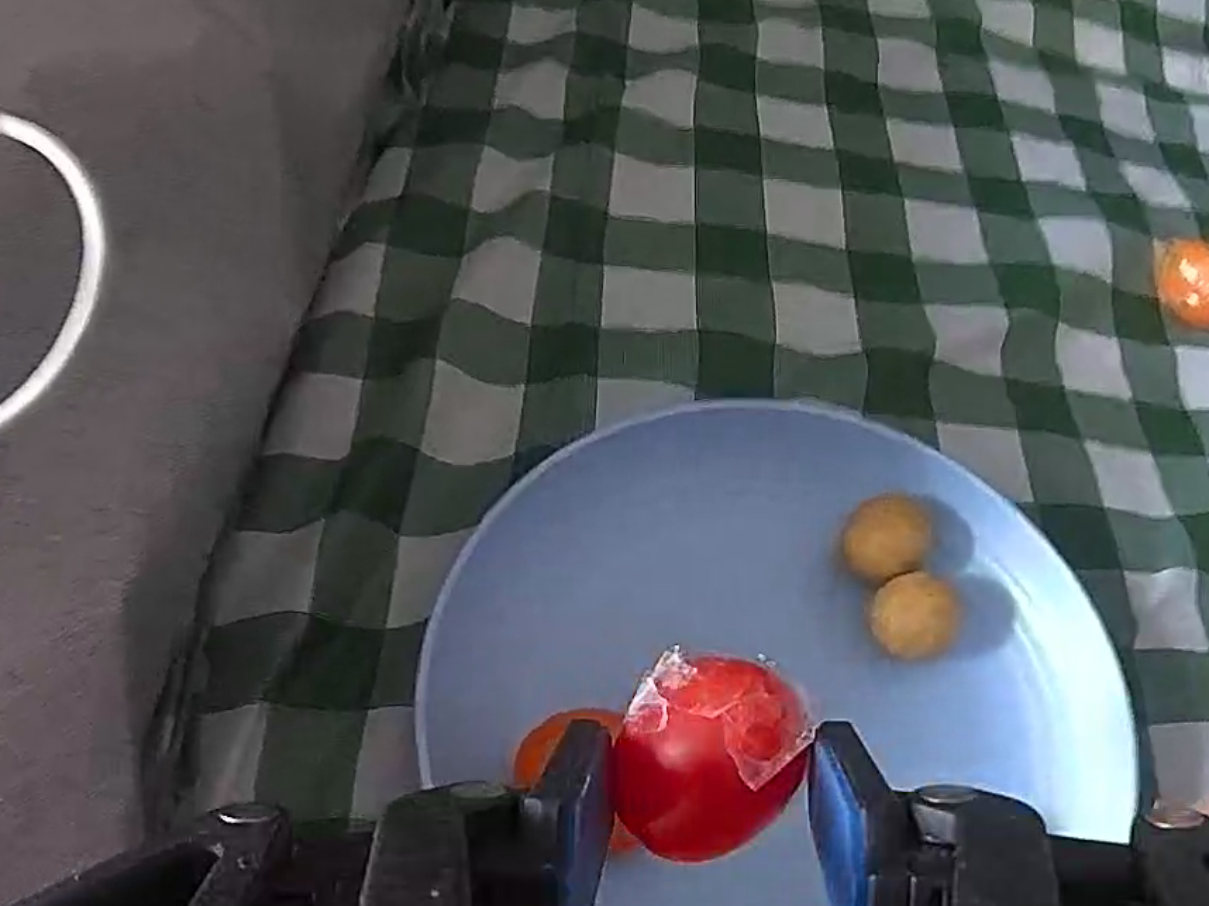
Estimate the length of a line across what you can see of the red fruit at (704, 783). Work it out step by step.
Real span ≈ 2.9 cm
Edge pixels: (694, 862), (722, 655)
Apparent span = √((722 − 694)² + (862 − 655)²) = 209 px
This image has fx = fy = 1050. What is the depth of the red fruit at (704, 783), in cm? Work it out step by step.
Distance from the camera = focal length × real span ÷ apparent span = 1050 × 2.9 ÷ 209 = 14.6 cm
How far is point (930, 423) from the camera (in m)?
0.352
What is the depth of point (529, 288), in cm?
34.5
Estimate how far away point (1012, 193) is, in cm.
42.6
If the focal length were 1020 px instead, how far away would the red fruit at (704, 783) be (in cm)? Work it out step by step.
Distance from the camera = focal length × real span ÷ apparent span = 1020 × 2.9 ÷ 209 = 14.2 cm
